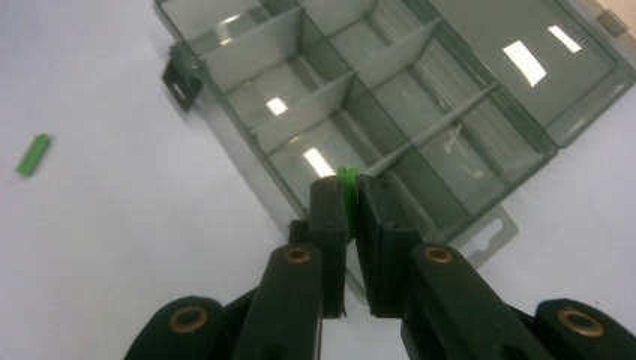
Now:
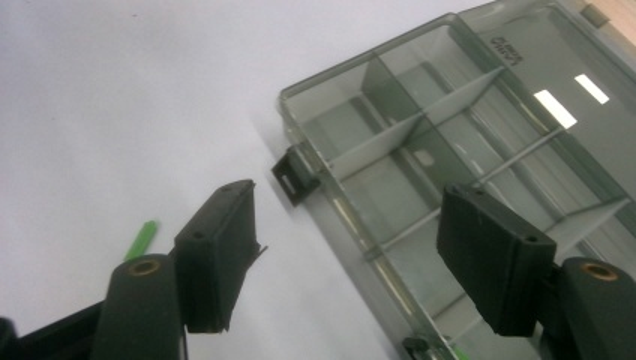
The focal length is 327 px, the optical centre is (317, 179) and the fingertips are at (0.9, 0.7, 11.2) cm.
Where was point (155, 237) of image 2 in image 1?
[49, 150]
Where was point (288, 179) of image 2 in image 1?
[178, 86]
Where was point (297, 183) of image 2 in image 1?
[184, 87]
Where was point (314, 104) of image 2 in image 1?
[203, 11]
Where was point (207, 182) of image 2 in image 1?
[102, 97]
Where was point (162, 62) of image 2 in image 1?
out of view
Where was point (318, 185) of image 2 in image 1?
[201, 84]
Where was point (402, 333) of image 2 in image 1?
[288, 218]
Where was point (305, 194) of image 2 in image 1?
[192, 96]
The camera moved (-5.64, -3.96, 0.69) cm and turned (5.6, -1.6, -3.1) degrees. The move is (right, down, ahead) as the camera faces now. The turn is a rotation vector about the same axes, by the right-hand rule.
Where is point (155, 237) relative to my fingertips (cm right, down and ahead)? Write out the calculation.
In image 1: (49, 150)
Lens distortion: small
With the camera's turn undone = (49, 150) rotated by (-5.6, 1.6, 3.1) degrees = (66, 169)
Shift in x = 66 − 155 = -89 px
Pixels from centre = 66 − 317 = -251 px
Depth = (focal length × move right − pixels from centre × move ahead) ÷ shift = (327 × (-5.64) − (-251) × 0.69) ÷ (-89) = (-1844.28 − (-173.19)) ÷ (-89) = -1671.09 ÷ (-89) = 18.8 cm
Right of the camera = (x − centre x) × depth ÷ focal length = (155 − 317) × 18.8 ÷ 327 = -9.3 cm
Down from the camera = (y − centre y) × depth ÷ focal length = (237 − 179) × 18.8 ÷ 327 = 3.3 cm
From the fingertips = (right, down, depth) − fingertips = (-9.3, 3.3, 18.8) − (0.9, 0.7, 11.2) = (-10.2, 2.6, 7.6) cm
If I closed now, would that point be between the fingertips? no
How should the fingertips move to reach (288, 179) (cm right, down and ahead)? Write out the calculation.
In image 1: (178, 86)
Lens distortion: small
With the camera's turn undone = (178, 86) rotated by (-5.6, 1.6, 3.1) degrees = (196, 114)
Shift in x = 196 − 288 = -92 px
Pixels from centre = 196 − 317 = -121 px
Depth = (focal length × move right − pixels from centre × move ahead) ÷ shift = (327 × (-5.64) − (-121) × 0.69) ÷ (-92) = (-1844.28 − (-83.49)) ÷ (-92) = -1760.79 ÷ (-92) = 19.1 cm
Right of the camera = (x − centre x) × depth ÷ focal length = (288 − 317) × 19.1 ÷ 327 = -1.7 cm
Down from the camera = (y − centre y) × depth ÷ focal length = (179 − 179) × 19.1 ÷ 327 = 0.0 cm
From the fingertips = (right, down, depth) − fingertips = (-1.7, 0.0, 19.1) − (0.9, 0.7, 11.2) = (-2.6, -0.7, 7.9) cm
If I closed now, would that point be between the fingertips? no
